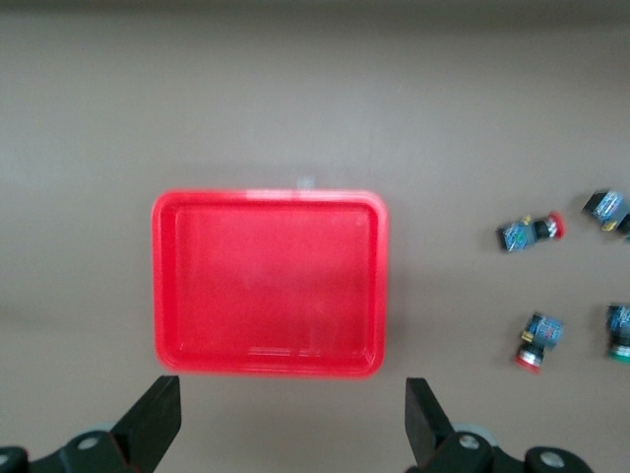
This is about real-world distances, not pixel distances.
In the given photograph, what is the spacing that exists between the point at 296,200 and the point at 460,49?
1.033 feet

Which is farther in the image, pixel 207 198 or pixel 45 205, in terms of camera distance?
pixel 45 205

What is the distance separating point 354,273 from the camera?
0.559 meters

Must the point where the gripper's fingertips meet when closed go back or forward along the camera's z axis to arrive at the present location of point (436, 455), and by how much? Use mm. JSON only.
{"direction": "back", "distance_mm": 63}

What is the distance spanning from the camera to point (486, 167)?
544mm

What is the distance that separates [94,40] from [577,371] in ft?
2.834

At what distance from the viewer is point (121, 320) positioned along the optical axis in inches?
22.98

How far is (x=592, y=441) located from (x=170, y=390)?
0.668 m

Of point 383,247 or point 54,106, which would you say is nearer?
point 383,247

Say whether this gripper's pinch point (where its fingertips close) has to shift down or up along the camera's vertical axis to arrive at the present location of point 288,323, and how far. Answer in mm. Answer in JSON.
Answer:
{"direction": "down", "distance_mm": 61}

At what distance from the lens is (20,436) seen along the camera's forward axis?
0.605 meters

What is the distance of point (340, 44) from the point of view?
54.2 cm

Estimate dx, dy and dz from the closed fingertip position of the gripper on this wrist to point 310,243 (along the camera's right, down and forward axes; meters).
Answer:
(-0.001, -0.058, 0.395)

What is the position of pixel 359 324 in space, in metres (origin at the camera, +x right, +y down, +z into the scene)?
(0.062, 0.124, 0.563)

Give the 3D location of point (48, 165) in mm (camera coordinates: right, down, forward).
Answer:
(-409, -115, 573)

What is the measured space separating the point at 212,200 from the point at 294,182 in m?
0.120

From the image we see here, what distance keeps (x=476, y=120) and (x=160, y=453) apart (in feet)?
1.810

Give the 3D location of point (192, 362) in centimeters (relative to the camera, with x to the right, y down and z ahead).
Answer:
(-18.8, 18.1, 56.8)

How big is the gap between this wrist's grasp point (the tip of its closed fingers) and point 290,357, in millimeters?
423

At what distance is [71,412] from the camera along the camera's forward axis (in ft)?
1.963

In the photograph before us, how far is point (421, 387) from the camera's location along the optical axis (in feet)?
0.457

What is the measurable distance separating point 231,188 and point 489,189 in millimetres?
374

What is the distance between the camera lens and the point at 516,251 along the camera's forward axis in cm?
54.9

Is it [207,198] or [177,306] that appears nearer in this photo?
[207,198]

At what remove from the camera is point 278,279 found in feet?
1.854
